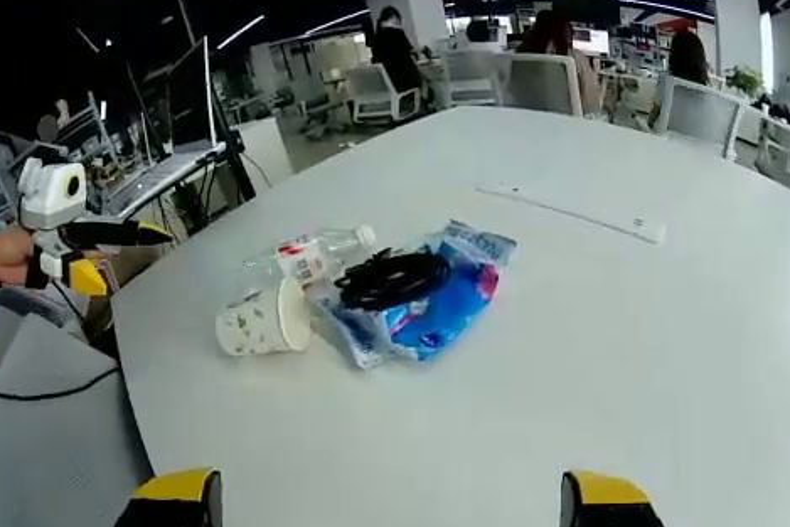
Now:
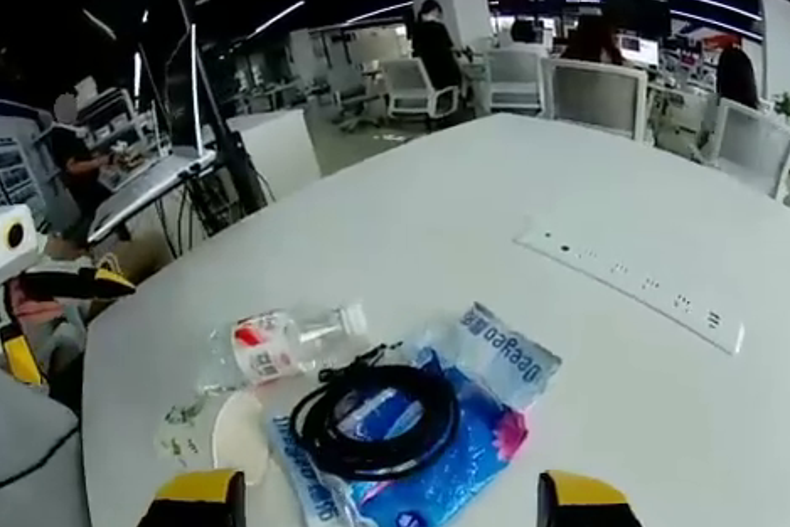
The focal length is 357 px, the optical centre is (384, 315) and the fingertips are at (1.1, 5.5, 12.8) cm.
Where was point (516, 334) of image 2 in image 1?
[483, 232]
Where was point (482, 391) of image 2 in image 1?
[464, 258]
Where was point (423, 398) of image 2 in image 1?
[425, 271]
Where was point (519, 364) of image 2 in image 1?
[487, 250]
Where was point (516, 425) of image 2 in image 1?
[489, 273]
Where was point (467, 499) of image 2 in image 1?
[466, 323]
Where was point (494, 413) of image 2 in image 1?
[474, 271]
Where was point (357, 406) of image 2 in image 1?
[379, 282]
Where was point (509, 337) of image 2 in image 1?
[478, 235]
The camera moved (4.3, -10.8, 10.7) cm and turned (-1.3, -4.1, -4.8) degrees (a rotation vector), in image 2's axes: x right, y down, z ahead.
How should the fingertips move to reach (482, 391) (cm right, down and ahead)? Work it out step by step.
Match in image 1: (464, 258)
Lens distortion: small
With the camera's turn undone = (464, 258) rotated by (1.3, 4.1, 4.8) degrees = (497, 257)
Shift in y = 257 - 391 = -134 px
Pixels from centre = 257 - 315 = -58 px
Depth = (focal length * move down - pixels from centre * move ahead) / shift = (357 * (-10.8) - (-58) * 10.7) / (-134) = (-3855.6 - (-620.6)) / (-134) = -3235 / (-134) = 24.1 cm
Right of the camera ~ 6.9 cm
Down from the camera ~ 5.4 cm
From the fingertips = (right, down, depth) - fingertips = (6.9, 5.4, 24.1) - (1.1, 5.5, 12.8) = (5.8, -0.1, 11.3) cm
Is that point where the fingertips would close? no
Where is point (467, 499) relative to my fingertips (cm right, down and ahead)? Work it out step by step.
Match in image 1: (466, 323)
Lens distortion: too large to triangulate
Estimated depth ~ 19.7 cm
Right of the camera ~ 5.2 cm
Down from the camera ~ 11.5 cm
From the fingertips = (right, down, depth) - fingertips = (5.2, 11.5, 19.7) - (1.1, 5.5, 12.8) = (4.1, 6.0, 6.9) cm
Is that point where the fingertips would close? no
